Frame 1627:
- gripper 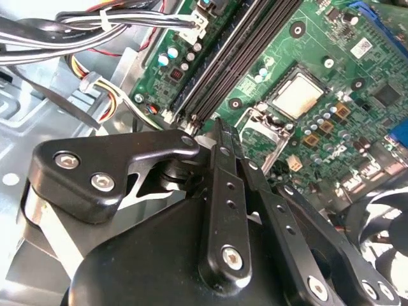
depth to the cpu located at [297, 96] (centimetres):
21
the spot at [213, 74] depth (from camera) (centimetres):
21
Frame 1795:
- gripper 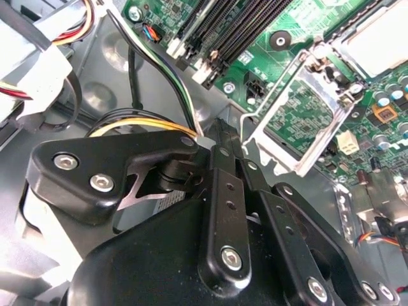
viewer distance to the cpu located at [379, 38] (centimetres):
13
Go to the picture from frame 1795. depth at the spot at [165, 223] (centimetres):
7
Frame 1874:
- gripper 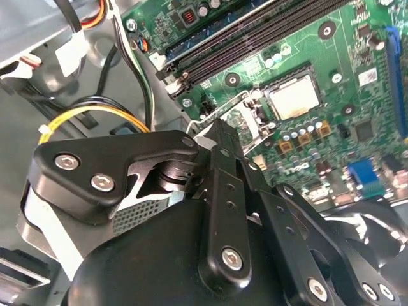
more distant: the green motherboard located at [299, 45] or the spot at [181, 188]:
green motherboard located at [299, 45]
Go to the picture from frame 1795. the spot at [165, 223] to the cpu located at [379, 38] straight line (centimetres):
14
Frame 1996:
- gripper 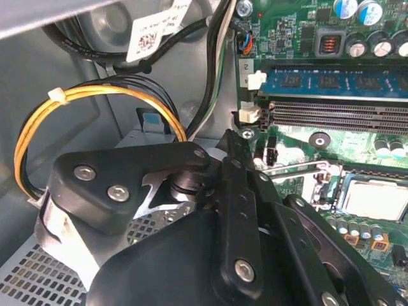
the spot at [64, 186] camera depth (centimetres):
7
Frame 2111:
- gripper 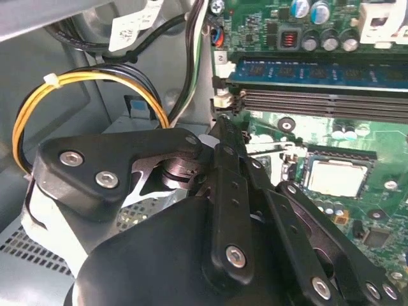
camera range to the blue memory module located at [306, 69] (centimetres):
13
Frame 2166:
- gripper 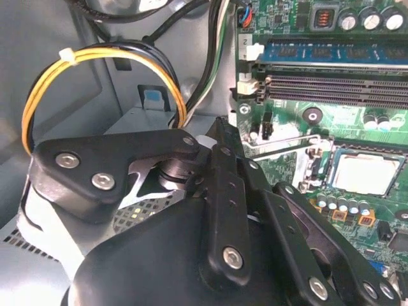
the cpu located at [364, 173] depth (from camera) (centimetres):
16
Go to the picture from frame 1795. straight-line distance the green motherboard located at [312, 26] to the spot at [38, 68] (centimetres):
13
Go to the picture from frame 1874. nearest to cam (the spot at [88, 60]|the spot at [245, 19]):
spot at [245, 19]
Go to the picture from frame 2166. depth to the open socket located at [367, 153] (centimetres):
16
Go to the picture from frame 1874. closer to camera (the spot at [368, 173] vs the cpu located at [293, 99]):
cpu located at [293, 99]
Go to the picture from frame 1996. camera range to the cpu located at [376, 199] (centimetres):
16
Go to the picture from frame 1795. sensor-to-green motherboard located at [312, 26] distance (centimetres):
14
